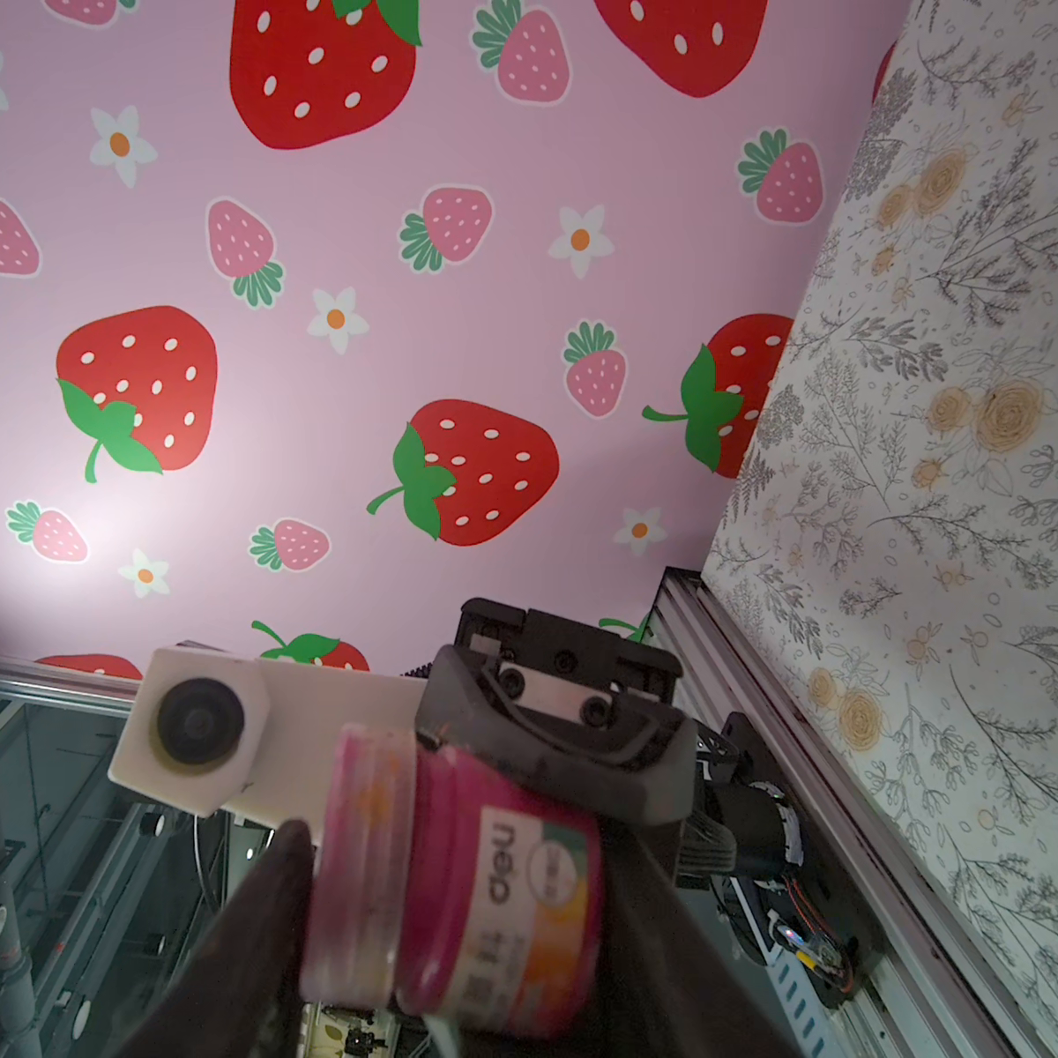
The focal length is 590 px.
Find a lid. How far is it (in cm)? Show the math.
Pixel: (354, 861)
Edge pixels: (318, 860), (407, 873)
Span in the image = sqrt((407 - 318)**2 + (873 - 860)**2) = 90 px
Physical span ~ 1.1 cm
Distance = focal length * physical span / span in the image = 590 * 1.1 / 90 = 7.2 cm
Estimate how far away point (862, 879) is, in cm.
38.4
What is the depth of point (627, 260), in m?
0.59
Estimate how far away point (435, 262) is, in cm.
59.1
